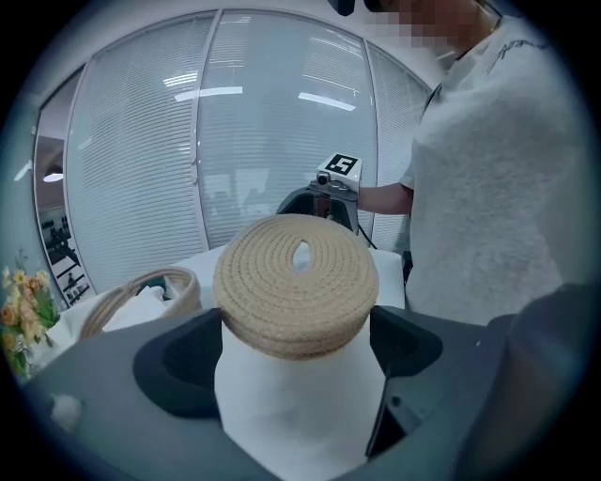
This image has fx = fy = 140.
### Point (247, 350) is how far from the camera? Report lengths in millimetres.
162 mm.

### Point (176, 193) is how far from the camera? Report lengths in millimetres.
523 mm.

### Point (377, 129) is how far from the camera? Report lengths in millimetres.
782 mm.

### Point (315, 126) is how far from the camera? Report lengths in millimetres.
654 mm.

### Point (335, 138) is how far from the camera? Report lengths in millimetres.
714 mm.

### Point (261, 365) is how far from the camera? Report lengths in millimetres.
143 mm.

